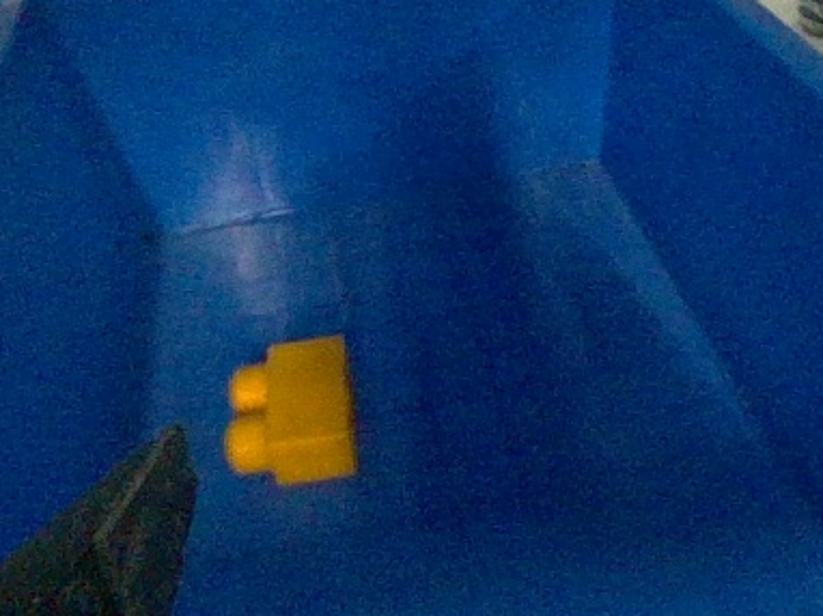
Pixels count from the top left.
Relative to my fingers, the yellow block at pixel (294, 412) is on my left.
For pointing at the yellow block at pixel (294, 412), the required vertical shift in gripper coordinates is down.
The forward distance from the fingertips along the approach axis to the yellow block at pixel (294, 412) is 0.241 m.
